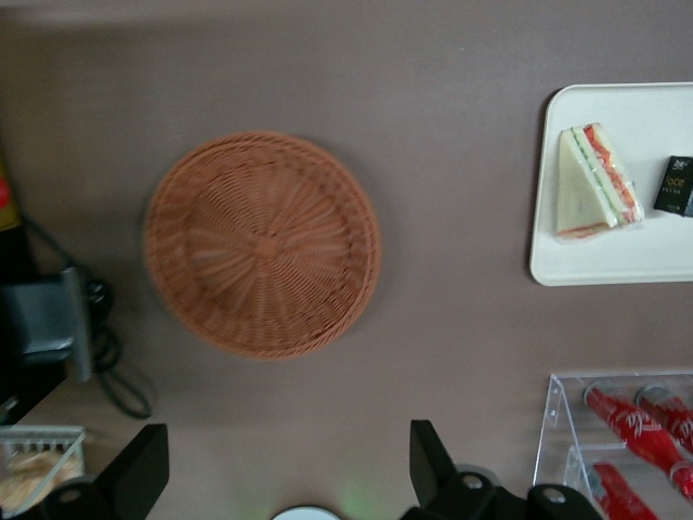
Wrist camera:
- ok so the round reddish-brown wicker basket at pixel (263, 243) and the spot at pixel (588, 378), which one is further away from the camera in this shot
- the spot at pixel (588, 378)
- I want to know how far the sandwich at pixel (596, 182) is from the small black box at pixel (674, 186).
- 14.2 centimeters
- Tell me whether the sandwich at pixel (596, 182) is closer to the camera than the spot at pixel (115, 306). Answer yes or no.
- yes
- What is the distance between the spot at pixel (588, 378) and the cream tray at pixel (650, 254), measured point to point?
- 20.9 centimeters
- Find the distance between the cream tray at pixel (650, 254) and the camera.
- 59.6 centimeters
- How far from the camera would you say the spot at pixel (632, 207) is?
- 47.8 centimeters
- The small black box at pixel (674, 186): less than 80 centimeters from camera? Answer yes or no.
- yes
